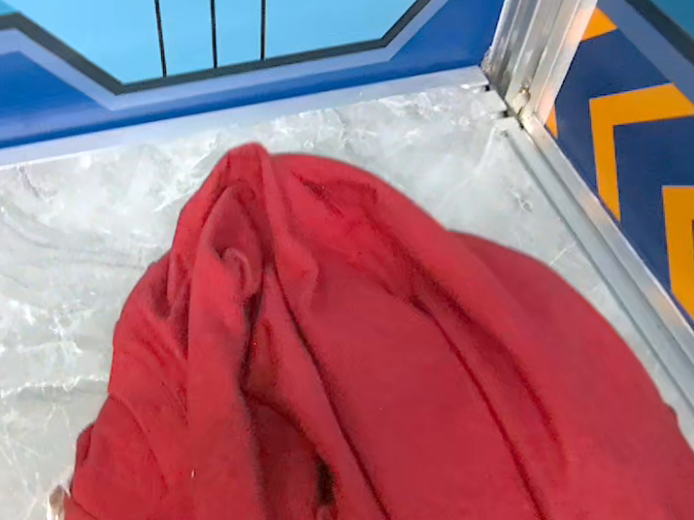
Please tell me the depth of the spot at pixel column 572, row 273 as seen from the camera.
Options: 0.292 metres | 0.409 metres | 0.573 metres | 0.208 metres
0.409 metres
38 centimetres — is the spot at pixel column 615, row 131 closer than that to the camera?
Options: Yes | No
No
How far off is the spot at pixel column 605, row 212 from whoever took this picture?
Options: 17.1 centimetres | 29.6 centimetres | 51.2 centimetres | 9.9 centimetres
51.2 centimetres
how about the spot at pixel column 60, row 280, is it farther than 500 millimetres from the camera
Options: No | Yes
No
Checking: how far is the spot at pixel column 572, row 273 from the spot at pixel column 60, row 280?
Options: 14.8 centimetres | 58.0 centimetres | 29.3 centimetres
29.3 centimetres
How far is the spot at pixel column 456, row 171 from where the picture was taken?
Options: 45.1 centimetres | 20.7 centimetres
45.1 centimetres
